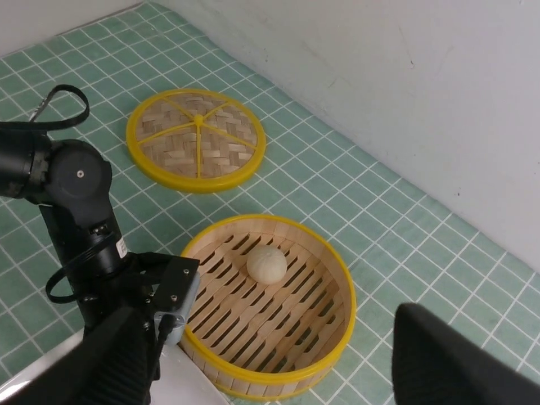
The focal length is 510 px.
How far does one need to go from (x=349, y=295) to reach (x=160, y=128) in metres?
0.395

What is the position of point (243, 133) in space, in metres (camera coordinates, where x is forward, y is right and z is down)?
(0.835, -0.044, -0.114)

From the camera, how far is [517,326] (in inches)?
27.98

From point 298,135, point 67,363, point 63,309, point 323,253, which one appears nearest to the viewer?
point 67,363

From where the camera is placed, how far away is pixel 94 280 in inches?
17.39

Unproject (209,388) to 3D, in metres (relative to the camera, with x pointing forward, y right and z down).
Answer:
(0.566, -0.068, 0.208)

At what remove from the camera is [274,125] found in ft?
2.936

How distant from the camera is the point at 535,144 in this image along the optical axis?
2.243ft

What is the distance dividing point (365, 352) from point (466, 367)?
59.0cm

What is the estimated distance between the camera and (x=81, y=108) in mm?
842

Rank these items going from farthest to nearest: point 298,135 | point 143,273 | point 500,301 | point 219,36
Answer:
point 219,36 > point 298,135 > point 500,301 > point 143,273

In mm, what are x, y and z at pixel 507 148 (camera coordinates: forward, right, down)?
(713, 322, -73)

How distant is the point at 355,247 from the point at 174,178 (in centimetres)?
28.7

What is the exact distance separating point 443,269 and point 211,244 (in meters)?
0.342

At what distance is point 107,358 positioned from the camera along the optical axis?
0.090 metres

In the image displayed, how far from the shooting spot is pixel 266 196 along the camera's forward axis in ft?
2.583

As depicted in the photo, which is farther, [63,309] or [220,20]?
[220,20]

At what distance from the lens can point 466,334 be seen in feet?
2.262

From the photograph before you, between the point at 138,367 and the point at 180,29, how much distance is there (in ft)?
3.316

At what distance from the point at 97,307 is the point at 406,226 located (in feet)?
1.654

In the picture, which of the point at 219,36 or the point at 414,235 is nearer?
the point at 414,235

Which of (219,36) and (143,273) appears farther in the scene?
(219,36)

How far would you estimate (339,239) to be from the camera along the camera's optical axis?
756 millimetres
